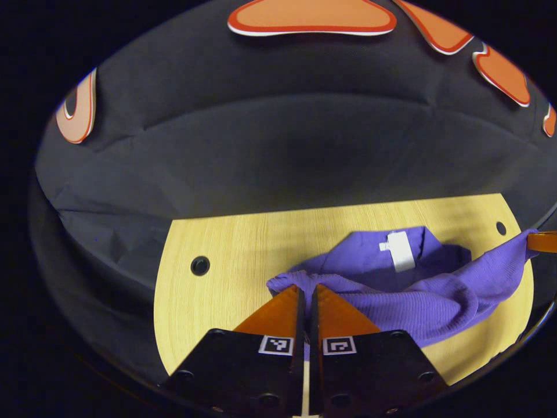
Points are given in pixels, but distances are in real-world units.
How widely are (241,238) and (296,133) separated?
342 mm

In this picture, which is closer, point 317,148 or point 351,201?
point 317,148

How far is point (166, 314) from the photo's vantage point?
0.344 metres

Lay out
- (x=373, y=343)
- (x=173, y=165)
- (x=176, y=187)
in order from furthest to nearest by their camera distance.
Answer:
(x=176, y=187) → (x=173, y=165) → (x=373, y=343)

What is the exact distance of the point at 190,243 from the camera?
483 mm

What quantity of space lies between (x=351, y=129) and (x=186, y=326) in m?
0.540

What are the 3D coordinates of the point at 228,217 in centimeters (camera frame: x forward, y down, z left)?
(51.5, 2.8, 14.4)

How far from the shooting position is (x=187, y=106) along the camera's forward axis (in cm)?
15.6

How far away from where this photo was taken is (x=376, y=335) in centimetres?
6.0

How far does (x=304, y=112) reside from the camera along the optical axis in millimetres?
165

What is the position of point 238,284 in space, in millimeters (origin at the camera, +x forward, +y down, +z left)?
(381, 189, 96)

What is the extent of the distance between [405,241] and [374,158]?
0.852ft

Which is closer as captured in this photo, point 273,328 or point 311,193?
point 273,328

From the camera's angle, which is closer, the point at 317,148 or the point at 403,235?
the point at 317,148

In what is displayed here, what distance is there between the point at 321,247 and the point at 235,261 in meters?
0.207

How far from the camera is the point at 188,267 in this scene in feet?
1.421

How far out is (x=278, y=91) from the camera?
0.464 ft

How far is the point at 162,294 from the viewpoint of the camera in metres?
0.386

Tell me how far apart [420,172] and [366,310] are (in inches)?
10.48

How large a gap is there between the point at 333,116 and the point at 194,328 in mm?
517

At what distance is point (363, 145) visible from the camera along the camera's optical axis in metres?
0.205

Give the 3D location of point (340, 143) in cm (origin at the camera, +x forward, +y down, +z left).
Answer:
(20.7, -9.2, -7.4)

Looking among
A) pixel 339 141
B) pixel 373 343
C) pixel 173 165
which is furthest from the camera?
pixel 173 165
